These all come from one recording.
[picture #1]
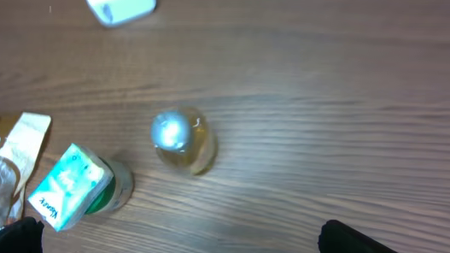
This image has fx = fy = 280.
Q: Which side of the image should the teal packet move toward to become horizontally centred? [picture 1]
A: Right.
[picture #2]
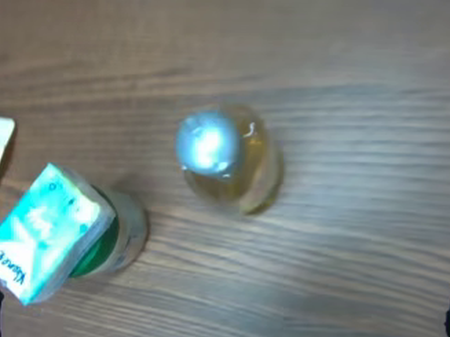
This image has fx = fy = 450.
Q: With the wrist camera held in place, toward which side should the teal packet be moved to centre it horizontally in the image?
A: Right.
